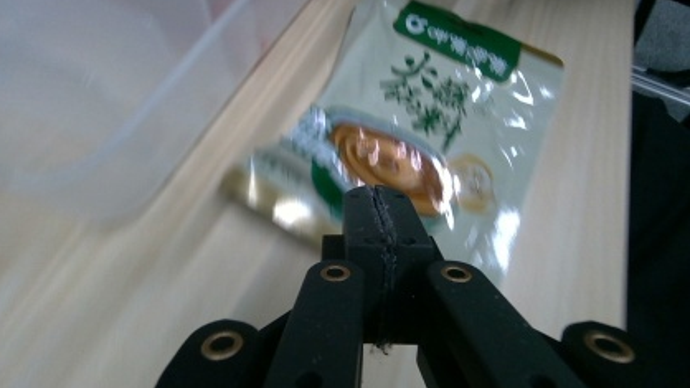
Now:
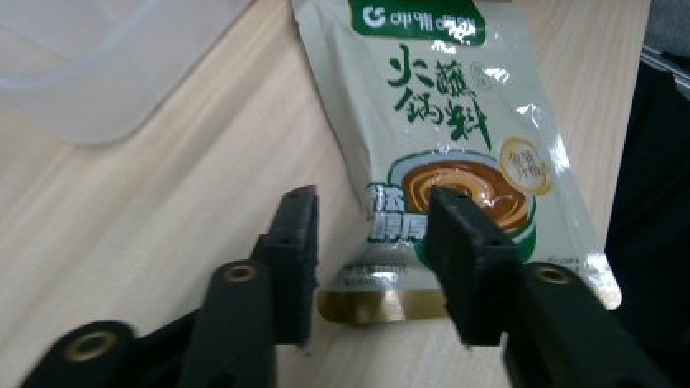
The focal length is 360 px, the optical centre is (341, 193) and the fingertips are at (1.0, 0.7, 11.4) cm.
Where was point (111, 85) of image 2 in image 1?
[125, 167]
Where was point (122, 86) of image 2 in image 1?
[136, 166]
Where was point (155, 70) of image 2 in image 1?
[167, 145]
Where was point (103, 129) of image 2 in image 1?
[115, 208]
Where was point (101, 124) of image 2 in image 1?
[114, 204]
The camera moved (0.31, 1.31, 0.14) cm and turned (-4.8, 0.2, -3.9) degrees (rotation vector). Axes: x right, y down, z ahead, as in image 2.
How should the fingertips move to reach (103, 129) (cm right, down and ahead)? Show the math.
Match in image 1: (115, 208)
Lens distortion: small
With the camera's turn undone = (115, 208) rotated by (4.8, -0.2, 3.9) degrees = (113, 162)
Disparity in y = 162 - 129 = 33 px
Pixels from centre = 162 - 193 = -31 px
Depth = (focal length · move down - pixels from centre · move ahead) / disparity = (360 · 1.31 - (-31) · 0.14) / 33 = (471.6 - (-4.34)) / 33 = 475.94 / 33 = 14.4 cm
Right of the camera ≈ -9.7 cm
Down from the camera ≈ -2.6 cm
From the fingertips = (right, down, depth) - fingertips = (-9.7, -2.6, 14.4) - (1.0, 0.7, 11.4) = (-10.7, -3.3, 3.0) cm
Between the fingers? no
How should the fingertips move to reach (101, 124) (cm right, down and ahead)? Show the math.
Match in image 1: (114, 204)
Lens distortion: small
With the camera's turn undone = (114, 204) rotated by (4.8, -0.2, 3.9) degrees = (112, 158)
Disparity in y = 158 - 124 = 34 px
Pixels from centre = 158 - 193 = -35 px
Depth = (focal length · move down - pixels from centre · move ahead) / disparity = (360 · 1.31 - (-35) · 0.14) / 34 = (471.6 - (-4.9)) / 34 = 476.5 / 34 = 14.0 cm
Right of the camera ≈ -9.5 cm
Down from the camera ≈ -2.7 cm
From the fingertips = (right, down, depth) - fingertips = (-9.5, -2.7, 14.0) - (1.0, 0.7, 11.4) = (-10.5, -3.4, 2.6) cm
Between the fingers? no
